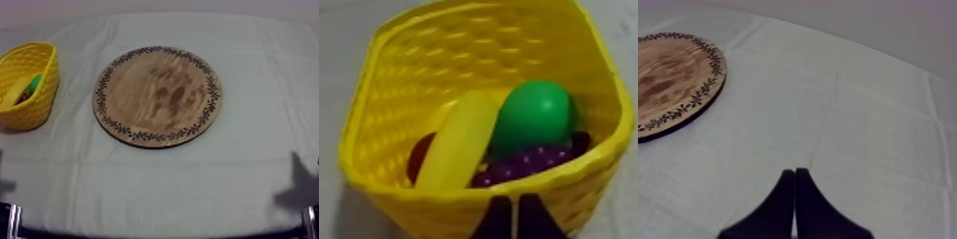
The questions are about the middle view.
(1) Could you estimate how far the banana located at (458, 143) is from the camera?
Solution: Around 12.2 in.
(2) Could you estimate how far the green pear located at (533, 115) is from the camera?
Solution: Around 12.6 in.
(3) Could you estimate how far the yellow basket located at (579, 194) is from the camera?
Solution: Around 9.2 in.
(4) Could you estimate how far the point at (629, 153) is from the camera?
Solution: Around 13.8 in.
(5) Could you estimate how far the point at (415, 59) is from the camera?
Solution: Around 15.6 in.
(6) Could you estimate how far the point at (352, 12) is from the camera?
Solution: Around 25.7 in.
